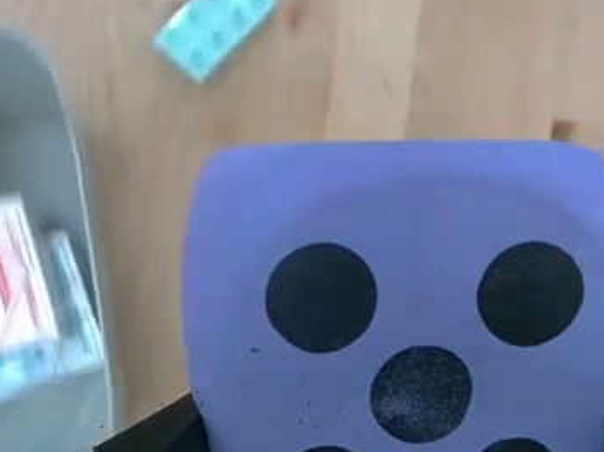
camera image wise should i go up or down to be aiming at the purple die at (417,272)
Tell me briefly. Answer: Up, in its own frame.
